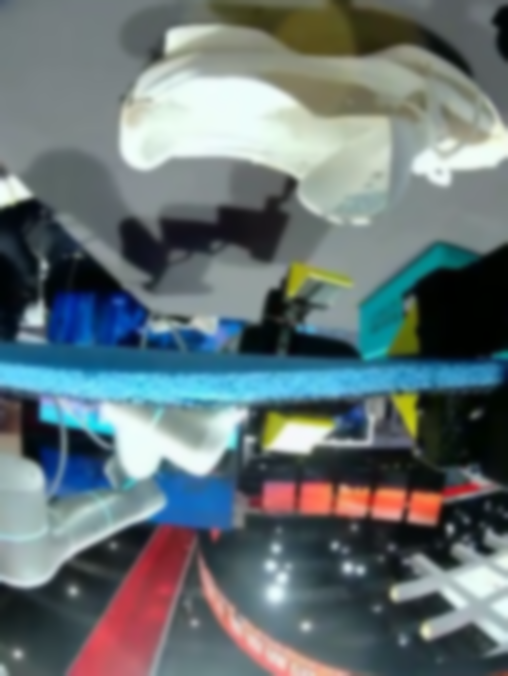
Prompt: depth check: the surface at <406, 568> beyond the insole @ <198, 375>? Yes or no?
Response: yes

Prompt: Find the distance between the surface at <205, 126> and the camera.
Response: 16.0 centimeters

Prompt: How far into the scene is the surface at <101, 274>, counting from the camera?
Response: 244.1 centimeters

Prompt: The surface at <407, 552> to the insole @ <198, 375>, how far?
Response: 689.5 centimeters

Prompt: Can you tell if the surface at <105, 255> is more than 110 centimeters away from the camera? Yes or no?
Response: no

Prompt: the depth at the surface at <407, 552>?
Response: 426.6 centimeters

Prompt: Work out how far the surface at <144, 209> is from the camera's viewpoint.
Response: 38.1 centimeters

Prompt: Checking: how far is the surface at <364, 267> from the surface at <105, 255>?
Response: 50.6 centimeters

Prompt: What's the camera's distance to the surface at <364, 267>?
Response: 50.8 centimeters

